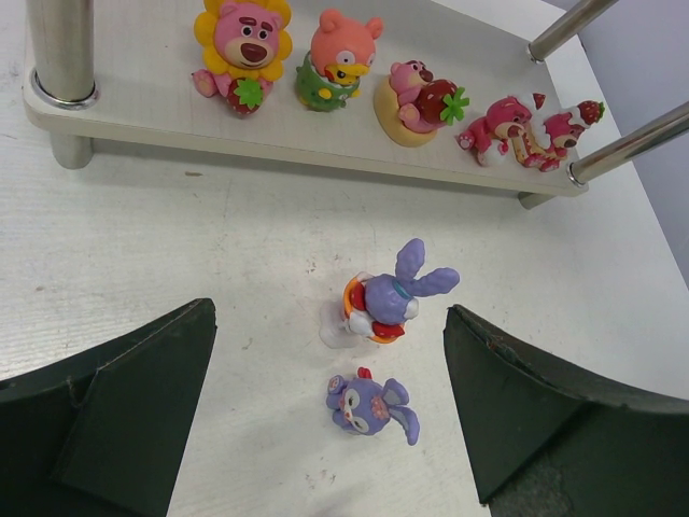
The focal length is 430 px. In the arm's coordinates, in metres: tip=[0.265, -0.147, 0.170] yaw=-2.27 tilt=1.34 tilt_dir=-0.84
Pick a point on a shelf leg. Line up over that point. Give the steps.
Shelf leg: at (60, 24)
Spot straight below the gripper: (219, 372)
Offset right in the image ≈ -0.111 m
Offset up in the image ≈ 0.117 m
Image right, in the arm's axes = (cos(yaw), sin(yaw)) = (cos(-2.27), sin(-2.27)) = (-0.644, -0.765)
Image up, in the arm's axes = (-sin(yaw), cos(yaw)) = (0.765, -0.644)
Move = offset right · image right + offset up · image up = -0.111 · (-0.644, -0.765) + 0.117 · (0.765, -0.644) = (0.161, 0.010) m
Goal = tip + move = (0.265, -0.147) + (0.161, 0.010) = (0.426, -0.137) m
Distance to move = √(0.161² + 0.010²) = 0.161 m
Lined up already (within 0.02 m)? 0.161 ≥ 0.02, so no
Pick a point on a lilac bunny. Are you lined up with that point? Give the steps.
Lilac bunny: at (391, 302)
Spot straight below the gripper: (219, 372)
Offset right in the image ≈ 0.085 m
Offset up in the image ≈ 0.042 m
Image right, in the arm's axes = (cos(yaw), sin(yaw)) = (cos(-2.27), sin(-2.27)) = (-0.644, -0.765)
Image up, in the arm's axes = (-sin(yaw), cos(yaw)) = (0.765, -0.644)
Move = offset right · image right + offset up · image up = 0.085 · (-0.644, -0.765) + 0.042 · (0.765, -0.644) = (-0.023, -0.092) m
Goal = tip + move = (0.265, -0.147) + (-0.023, -0.092) = (0.242, -0.239) m
Distance to move = √((-0.023)² + (-0.092)²) = 0.095 m
Lined up (within 0.02 m)? 0.095 ≥ 0.02, so no
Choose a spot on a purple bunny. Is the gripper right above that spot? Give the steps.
Purple bunny: at (364, 404)
Spot straight below the gripper: (219, 372)
Offset right in the image ≈ 0.081 m
Offset up in the image ≈ -0.019 m
Image right, in the arm's axes = (cos(yaw), sin(yaw)) = (cos(-2.27), sin(-2.27)) = (-0.644, -0.765)
Image up, in the arm's axes = (-sin(yaw), cos(yaw)) = (0.765, -0.644)
Move = offset right · image right + offset up · image up = 0.081 · (-0.644, -0.765) + (-0.019) · (0.765, -0.644) = (-0.067, -0.050) m
Goal = tip + move = (0.265, -0.147) + (-0.067, -0.050) = (0.198, -0.197) m
Distance to move = √((-0.067)² + (-0.050)²) = 0.084 m
Lined up (within 0.02 m)? 0.084 ≥ 0.02, so no
